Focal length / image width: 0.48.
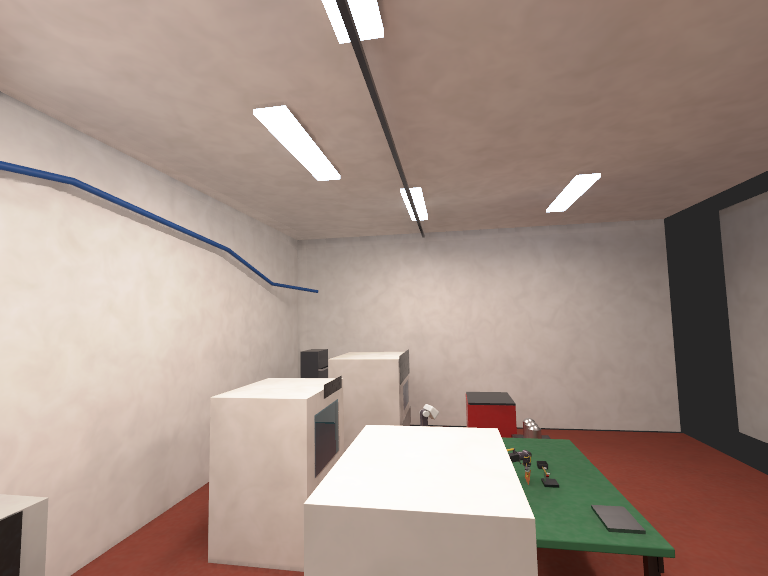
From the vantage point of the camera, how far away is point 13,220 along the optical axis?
3.172 metres

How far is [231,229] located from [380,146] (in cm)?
330.3

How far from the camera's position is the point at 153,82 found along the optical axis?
3036mm

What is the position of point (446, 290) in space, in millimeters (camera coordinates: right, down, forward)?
(1363, 55, 8409)

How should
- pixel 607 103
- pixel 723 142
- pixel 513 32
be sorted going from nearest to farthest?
pixel 513 32, pixel 607 103, pixel 723 142

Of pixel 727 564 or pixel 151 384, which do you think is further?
pixel 151 384

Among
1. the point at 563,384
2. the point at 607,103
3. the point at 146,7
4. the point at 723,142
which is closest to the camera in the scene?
the point at 146,7

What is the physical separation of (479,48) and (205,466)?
599.3 cm

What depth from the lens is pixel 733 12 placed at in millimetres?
2446

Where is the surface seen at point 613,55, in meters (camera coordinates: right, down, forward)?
(1.685, -1.707, 2.830)

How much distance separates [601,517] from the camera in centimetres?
274.8

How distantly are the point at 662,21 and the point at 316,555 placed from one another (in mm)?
3504

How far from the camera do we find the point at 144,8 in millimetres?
2321

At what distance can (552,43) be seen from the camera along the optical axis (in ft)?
8.831

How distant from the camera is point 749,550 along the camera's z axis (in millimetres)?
3700

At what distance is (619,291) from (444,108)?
6.267m

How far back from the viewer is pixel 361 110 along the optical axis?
3505 millimetres

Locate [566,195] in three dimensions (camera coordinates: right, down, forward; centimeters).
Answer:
(280.6, -142.2, 592.7)

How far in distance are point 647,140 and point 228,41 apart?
4.267 m

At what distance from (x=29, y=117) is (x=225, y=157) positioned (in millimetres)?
1665

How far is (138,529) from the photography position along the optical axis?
4.304 m

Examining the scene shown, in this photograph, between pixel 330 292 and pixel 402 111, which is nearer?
pixel 402 111
